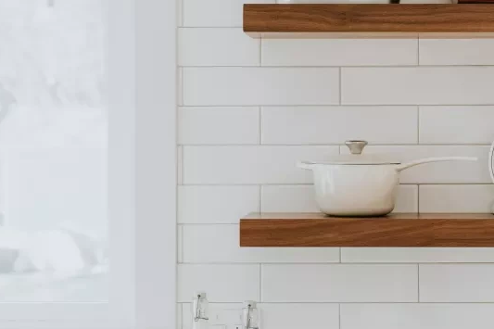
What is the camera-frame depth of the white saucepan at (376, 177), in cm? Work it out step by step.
Opposite edges: (304, 161), (475, 161)
True size across the line of sight ≈ 32.9 cm
Size in the image = 475 - 304 = 171 px
Focal length ≈ 830 px
Depth = focal length * true size / size in the image = 830 * 32.9 / 171 = 159.7 cm
